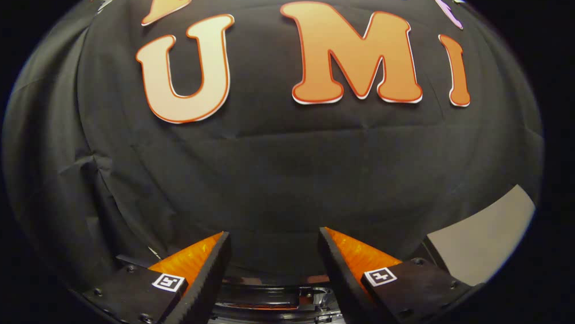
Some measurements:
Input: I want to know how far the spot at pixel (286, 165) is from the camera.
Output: 517 mm
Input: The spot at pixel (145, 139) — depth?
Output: 501 mm
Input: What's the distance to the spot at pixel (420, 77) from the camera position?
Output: 387 mm
